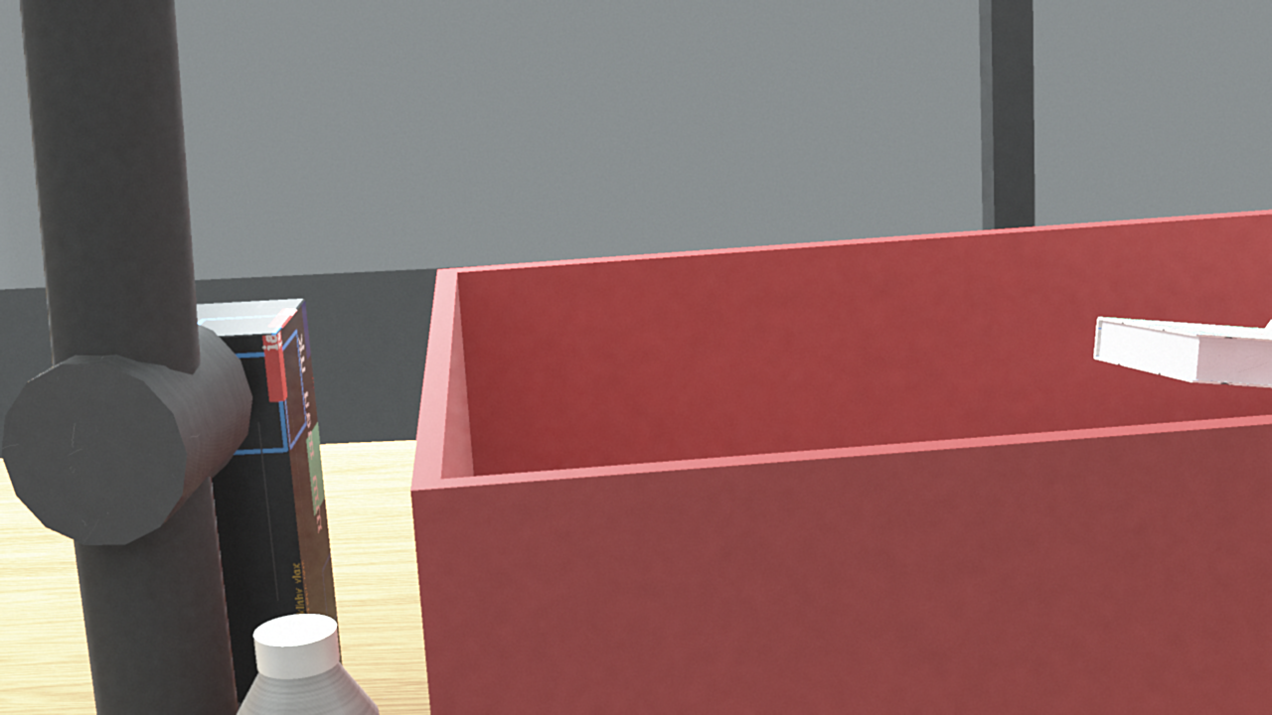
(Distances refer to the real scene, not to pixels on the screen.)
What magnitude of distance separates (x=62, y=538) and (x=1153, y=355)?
671 millimetres

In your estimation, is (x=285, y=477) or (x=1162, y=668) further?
(x=285, y=477)

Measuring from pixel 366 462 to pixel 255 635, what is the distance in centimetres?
61.5

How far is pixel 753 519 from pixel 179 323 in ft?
0.786

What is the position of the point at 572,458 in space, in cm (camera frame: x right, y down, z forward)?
(-3.6, 5.7, 112.2)

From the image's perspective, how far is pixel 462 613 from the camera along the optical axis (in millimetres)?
727

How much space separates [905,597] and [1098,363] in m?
0.434

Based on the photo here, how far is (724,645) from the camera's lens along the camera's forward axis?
737 millimetres

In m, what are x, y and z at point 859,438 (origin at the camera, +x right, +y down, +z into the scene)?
(0.127, 0.046, 1.131)

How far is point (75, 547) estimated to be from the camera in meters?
0.803

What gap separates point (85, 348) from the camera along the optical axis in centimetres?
76.6

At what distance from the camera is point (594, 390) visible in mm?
1113

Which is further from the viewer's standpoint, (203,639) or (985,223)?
(985,223)

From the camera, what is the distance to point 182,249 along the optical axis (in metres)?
0.775

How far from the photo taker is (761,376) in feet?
3.669

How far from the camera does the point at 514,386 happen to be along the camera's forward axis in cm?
110.9

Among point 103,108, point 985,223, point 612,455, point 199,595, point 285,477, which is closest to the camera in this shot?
point 103,108

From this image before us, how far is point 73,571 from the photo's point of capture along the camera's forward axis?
3.808ft

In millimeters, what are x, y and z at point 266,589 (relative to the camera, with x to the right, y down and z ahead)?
(-164, 103, 884)

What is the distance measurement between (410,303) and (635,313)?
158.73 inches

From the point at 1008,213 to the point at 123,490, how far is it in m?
2.322

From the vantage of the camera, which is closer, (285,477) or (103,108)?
(103,108)

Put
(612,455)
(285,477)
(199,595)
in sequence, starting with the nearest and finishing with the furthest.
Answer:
(199,595), (285,477), (612,455)
